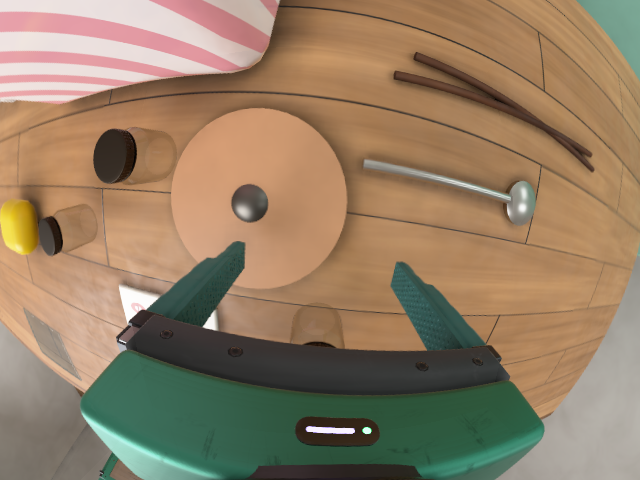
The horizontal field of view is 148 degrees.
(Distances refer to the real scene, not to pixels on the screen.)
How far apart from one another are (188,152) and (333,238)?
168 mm

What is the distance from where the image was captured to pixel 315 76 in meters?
0.205

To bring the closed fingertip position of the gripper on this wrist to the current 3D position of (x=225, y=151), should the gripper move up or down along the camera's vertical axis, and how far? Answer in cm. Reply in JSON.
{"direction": "up", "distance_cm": 10.4}

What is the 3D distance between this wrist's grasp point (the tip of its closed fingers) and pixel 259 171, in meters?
0.100

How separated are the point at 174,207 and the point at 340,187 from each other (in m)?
0.170

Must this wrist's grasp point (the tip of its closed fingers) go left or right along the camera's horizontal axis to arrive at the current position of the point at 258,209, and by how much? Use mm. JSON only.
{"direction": "left", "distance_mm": 55}

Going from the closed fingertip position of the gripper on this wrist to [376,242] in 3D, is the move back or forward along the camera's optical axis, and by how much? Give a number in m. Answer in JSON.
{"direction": "forward", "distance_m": 0.045}

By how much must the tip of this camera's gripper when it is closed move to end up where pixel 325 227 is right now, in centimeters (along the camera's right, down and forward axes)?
(0.5, -3.3, 2.4)

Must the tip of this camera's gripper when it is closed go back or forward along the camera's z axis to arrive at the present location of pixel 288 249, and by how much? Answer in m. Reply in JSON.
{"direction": "forward", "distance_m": 0.028}

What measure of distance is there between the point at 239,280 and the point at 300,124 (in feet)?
0.544

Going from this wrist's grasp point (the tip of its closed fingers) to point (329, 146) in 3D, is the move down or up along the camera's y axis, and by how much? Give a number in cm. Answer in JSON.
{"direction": "up", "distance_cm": 10.6}

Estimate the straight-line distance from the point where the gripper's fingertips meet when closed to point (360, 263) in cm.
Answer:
6.7

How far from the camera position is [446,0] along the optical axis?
0.552 ft

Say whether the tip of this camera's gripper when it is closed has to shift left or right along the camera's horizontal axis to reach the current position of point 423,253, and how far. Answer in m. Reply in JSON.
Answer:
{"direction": "right", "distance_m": 0.114}

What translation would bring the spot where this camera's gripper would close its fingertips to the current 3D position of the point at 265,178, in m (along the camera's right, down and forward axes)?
(-0.049, -0.077, 0.007)

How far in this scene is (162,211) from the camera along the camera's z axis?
24.0 cm

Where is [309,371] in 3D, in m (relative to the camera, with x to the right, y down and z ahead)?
(-0.003, 0.037, 0.063)

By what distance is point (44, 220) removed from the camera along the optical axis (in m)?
0.158

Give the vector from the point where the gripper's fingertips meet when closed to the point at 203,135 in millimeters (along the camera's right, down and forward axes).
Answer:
(-112, -122, -2)

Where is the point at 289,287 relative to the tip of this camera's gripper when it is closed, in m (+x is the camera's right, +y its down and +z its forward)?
(-0.033, 0.030, 0.058)
